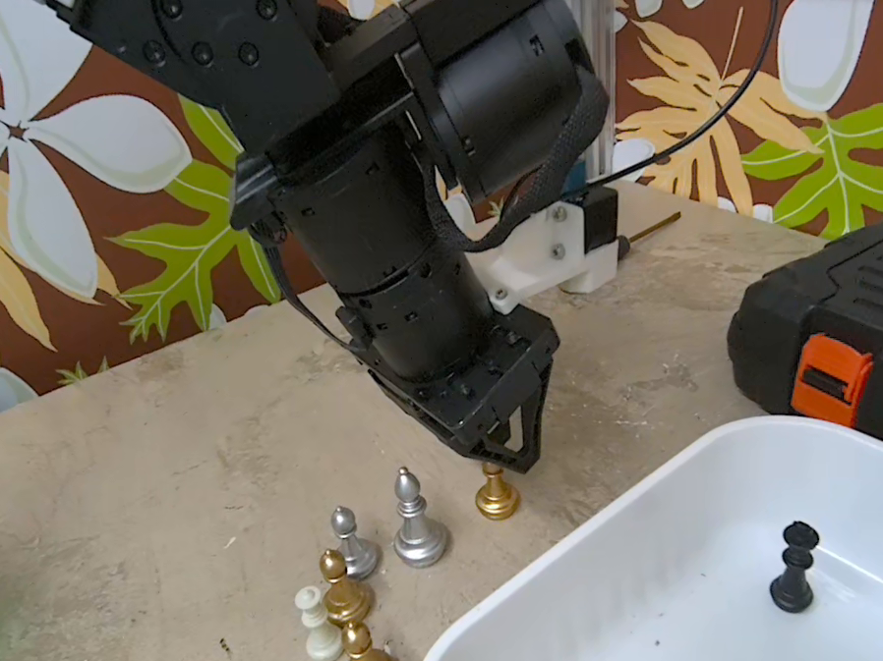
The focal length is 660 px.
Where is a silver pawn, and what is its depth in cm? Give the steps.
Pixel: (364, 553)
Endpoints: (336, 506), (370, 575)
Size in the image = √((370 - 336)² + (575 - 506)²) = 77 px
Real size ≈ 4.3 cm
Depth = focal length · real size / size in the image = 660 · 4.3 / 77 = 36.9 cm
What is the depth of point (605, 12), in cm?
75.6
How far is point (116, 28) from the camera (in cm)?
19.6
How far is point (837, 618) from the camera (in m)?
0.30
